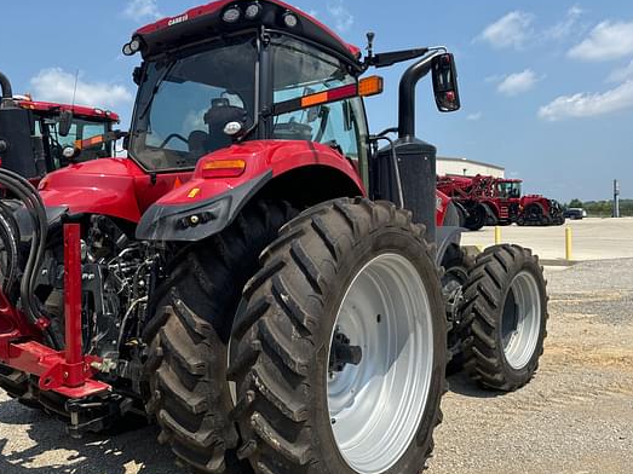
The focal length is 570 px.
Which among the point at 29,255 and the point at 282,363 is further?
the point at 29,255

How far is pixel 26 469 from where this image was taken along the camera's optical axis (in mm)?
3085

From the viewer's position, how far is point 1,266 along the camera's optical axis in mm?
2900

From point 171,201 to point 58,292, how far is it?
3.16ft

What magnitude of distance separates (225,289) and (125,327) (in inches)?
22.5

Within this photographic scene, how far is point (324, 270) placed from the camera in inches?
89.7

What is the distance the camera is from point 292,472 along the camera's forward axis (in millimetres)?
2145

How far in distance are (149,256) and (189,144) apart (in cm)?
86

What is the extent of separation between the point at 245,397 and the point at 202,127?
70.1 inches

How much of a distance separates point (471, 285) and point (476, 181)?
87.0 ft

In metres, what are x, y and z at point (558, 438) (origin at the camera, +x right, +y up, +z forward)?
(1.46, -1.22, 3.51)

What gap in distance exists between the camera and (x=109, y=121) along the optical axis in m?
9.47

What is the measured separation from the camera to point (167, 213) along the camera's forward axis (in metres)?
2.33

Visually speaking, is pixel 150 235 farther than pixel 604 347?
No

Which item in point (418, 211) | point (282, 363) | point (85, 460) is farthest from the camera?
point (418, 211)

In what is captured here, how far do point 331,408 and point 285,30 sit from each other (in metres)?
2.09

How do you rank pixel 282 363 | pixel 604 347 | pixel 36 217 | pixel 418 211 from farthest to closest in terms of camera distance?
pixel 604 347, pixel 418 211, pixel 36 217, pixel 282 363

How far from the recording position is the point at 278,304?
218cm

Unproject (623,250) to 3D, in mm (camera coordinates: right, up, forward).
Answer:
(8505, -384, 16193)

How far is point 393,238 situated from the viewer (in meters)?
2.71

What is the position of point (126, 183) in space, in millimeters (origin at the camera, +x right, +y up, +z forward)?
(-1108, 314, 3279)

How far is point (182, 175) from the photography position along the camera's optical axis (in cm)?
322

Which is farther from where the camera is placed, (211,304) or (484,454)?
(484,454)
